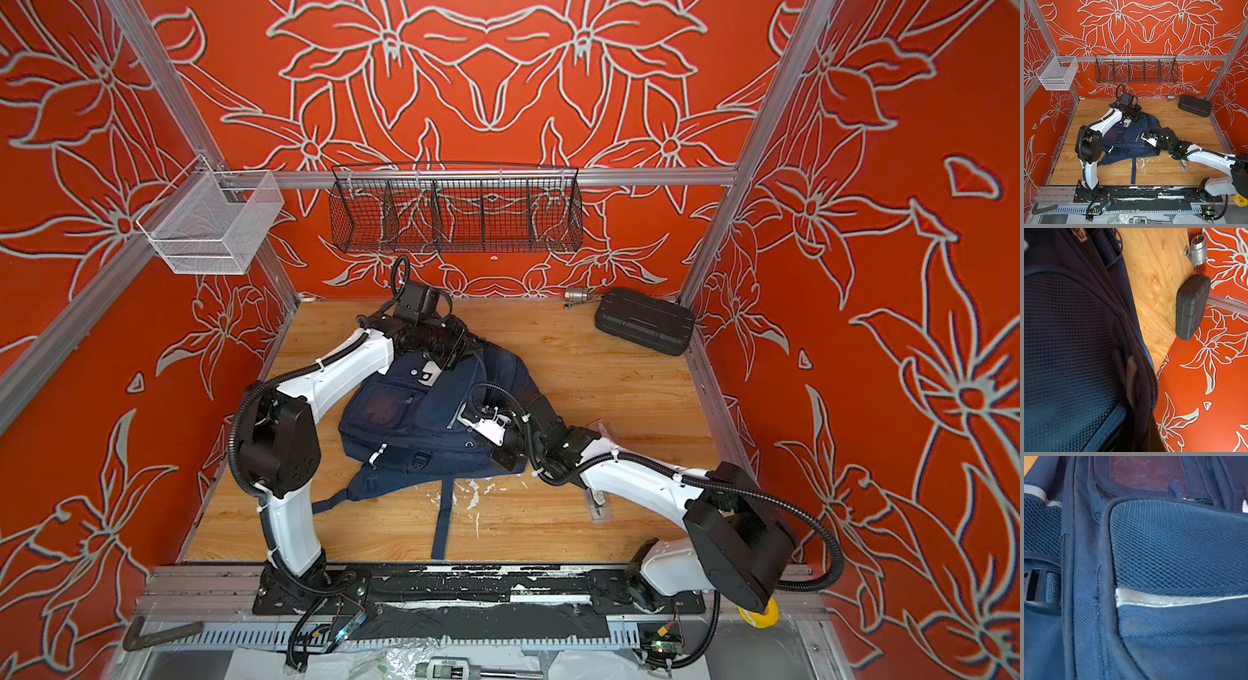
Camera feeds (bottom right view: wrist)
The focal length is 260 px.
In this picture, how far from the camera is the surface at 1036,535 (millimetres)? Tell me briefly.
Along the camera's viewing axis, the surface at 1036,535 is 235 mm out.

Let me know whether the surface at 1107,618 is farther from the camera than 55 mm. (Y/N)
Y.

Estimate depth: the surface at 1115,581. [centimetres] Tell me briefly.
In this image, the depth of the surface at 1115,581 is roughly 12.8 cm.

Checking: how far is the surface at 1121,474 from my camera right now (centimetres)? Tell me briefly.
The camera sees the surface at 1121,474 at a depth of 27.4 cm.

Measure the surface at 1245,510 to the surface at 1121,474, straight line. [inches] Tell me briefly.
The Euclidean distance from the surface at 1245,510 to the surface at 1121,474 measures 4.9 in.

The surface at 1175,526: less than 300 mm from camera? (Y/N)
Y.

